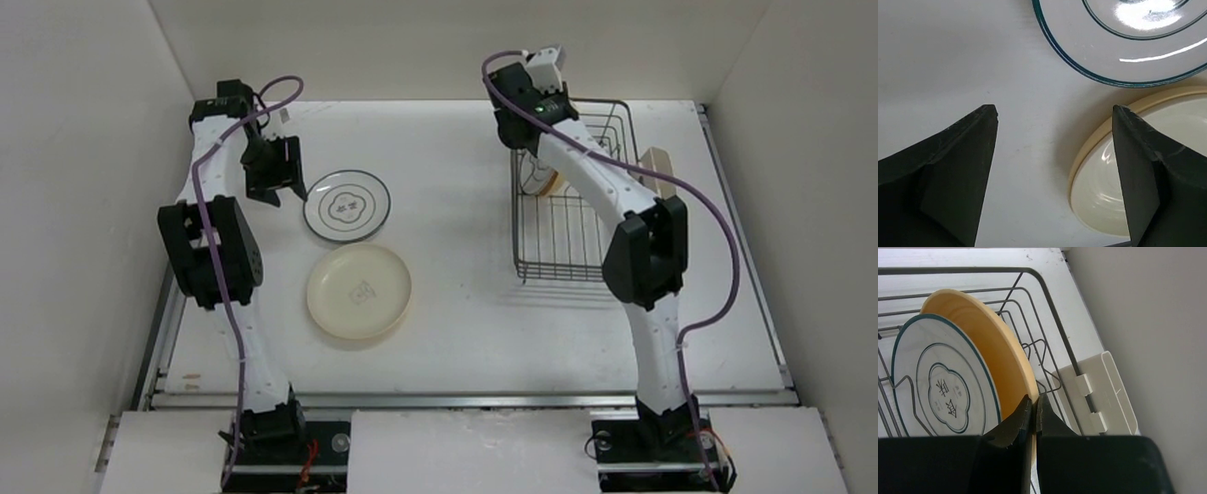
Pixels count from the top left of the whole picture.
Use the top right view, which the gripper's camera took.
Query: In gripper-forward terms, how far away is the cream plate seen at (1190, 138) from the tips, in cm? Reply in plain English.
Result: Approx. 7.5 cm.
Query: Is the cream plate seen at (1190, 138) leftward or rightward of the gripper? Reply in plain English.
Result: Confirmed: right.
